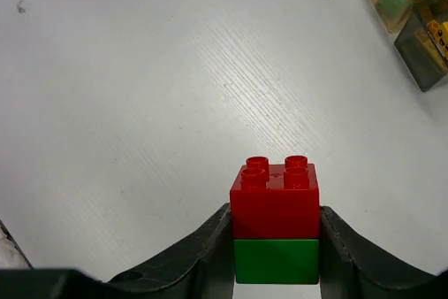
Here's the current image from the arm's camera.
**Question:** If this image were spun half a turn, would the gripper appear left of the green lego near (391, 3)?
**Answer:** No.

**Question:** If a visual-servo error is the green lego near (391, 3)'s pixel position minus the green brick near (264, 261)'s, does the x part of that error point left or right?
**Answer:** Right.

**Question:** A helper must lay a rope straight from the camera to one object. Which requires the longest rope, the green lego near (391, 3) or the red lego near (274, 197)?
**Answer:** The green lego.

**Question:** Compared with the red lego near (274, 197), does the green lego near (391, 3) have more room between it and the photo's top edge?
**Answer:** No.

